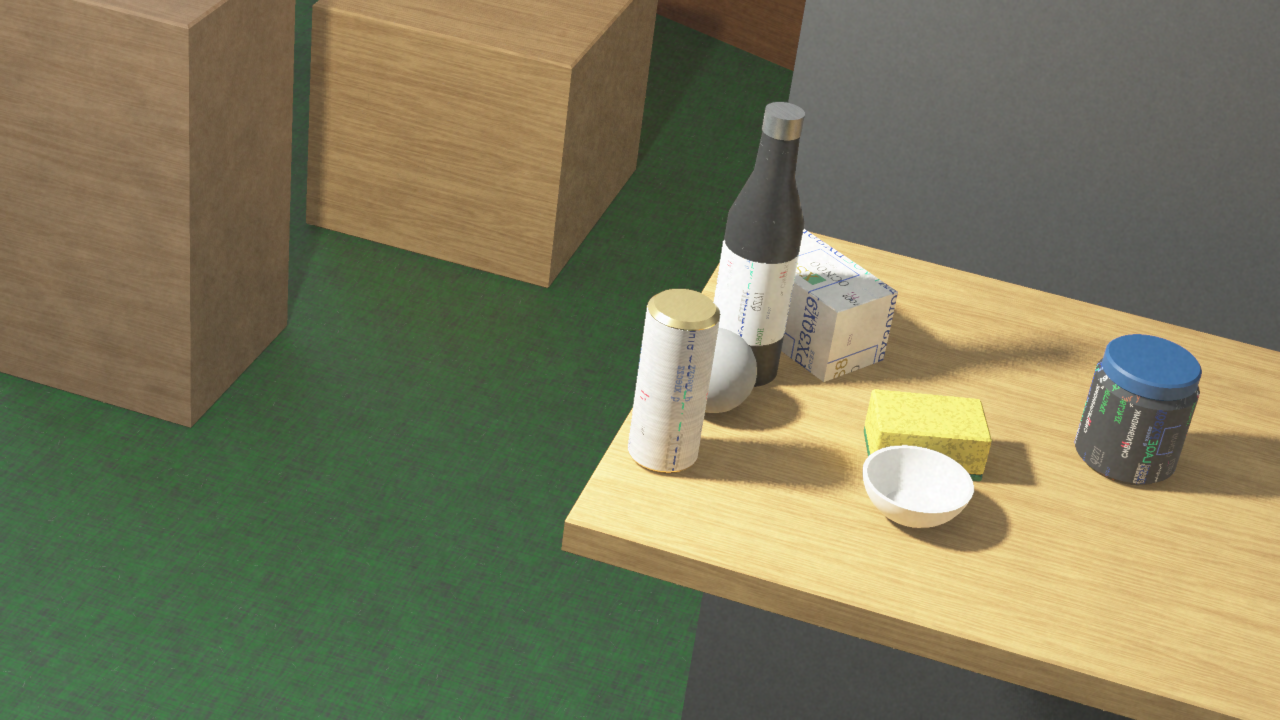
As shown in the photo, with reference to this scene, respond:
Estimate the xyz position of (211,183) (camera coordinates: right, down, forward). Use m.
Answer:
(-0.622, -0.256, 2.897)

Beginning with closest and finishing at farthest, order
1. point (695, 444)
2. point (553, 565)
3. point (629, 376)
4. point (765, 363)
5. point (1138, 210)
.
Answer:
1. point (695, 444)
2. point (765, 363)
3. point (1138, 210)
4. point (553, 565)
5. point (629, 376)

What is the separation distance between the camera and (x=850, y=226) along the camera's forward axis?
6.588 ft

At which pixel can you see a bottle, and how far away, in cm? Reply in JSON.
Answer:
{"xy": [764, 243], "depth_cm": 152.7}

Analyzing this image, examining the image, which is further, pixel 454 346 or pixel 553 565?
pixel 454 346

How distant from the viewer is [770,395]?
5.228 feet

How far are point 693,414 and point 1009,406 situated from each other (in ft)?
1.01

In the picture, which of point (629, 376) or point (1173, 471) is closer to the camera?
point (1173, 471)

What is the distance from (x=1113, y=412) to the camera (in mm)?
1518

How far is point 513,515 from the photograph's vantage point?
2974mm

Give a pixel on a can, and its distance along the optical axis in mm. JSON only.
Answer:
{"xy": [673, 380], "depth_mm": 1438}

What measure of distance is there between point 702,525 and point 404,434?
5.654 feet

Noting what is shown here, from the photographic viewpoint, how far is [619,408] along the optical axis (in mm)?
3244

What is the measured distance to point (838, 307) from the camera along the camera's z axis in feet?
5.21

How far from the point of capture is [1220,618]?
1.42 metres

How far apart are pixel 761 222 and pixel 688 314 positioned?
0.443 ft

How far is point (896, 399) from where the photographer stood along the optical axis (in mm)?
1536

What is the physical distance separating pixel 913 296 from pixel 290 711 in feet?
3.90

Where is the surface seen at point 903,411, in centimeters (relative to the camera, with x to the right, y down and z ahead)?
(20.1, 3.9, 152.3)
